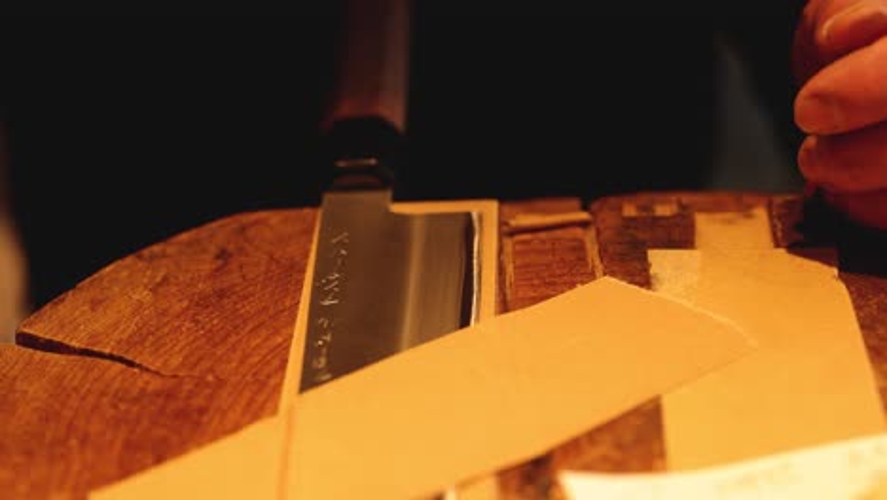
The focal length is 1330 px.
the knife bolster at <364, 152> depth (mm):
449
